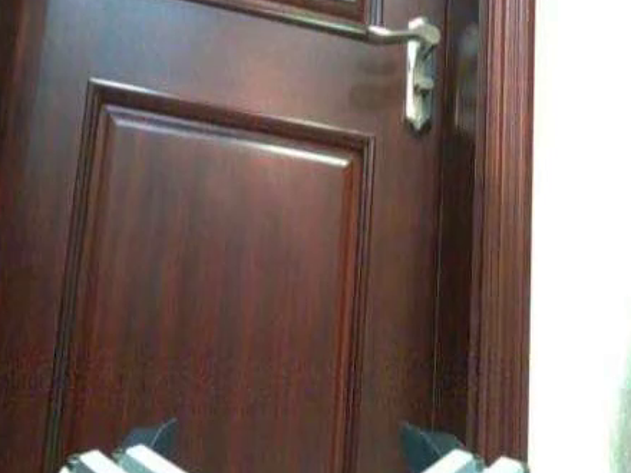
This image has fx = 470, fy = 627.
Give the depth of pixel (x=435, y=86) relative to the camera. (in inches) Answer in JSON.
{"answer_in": 32.8}
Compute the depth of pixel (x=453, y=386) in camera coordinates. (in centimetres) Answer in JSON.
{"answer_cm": 70.2}
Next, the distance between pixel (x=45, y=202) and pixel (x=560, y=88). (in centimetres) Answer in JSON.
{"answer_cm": 80.4}
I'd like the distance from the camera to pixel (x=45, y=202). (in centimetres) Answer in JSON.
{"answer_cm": 67.2}
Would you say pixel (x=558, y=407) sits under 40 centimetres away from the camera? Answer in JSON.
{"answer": false}
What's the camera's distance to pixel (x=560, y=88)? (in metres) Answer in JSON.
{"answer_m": 0.777}
